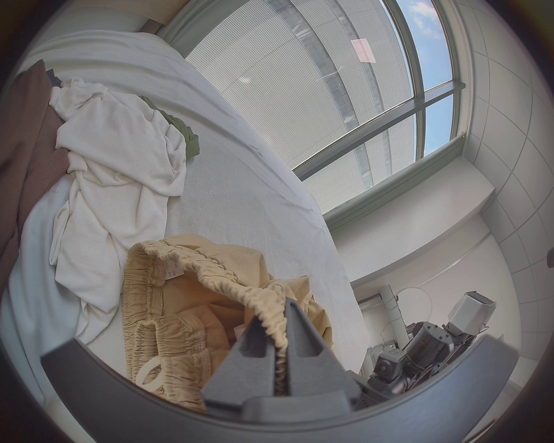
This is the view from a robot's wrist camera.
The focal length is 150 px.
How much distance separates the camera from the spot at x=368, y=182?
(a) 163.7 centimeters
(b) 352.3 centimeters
(a)
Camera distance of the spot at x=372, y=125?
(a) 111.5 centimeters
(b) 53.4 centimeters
(a)
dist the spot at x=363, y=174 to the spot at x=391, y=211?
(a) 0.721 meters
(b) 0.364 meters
(a)
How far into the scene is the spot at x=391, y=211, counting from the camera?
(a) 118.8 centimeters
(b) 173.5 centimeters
(b)
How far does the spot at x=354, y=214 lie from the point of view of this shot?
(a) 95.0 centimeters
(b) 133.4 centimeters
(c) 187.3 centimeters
(c)
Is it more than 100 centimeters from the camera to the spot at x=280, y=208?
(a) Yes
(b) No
(b)
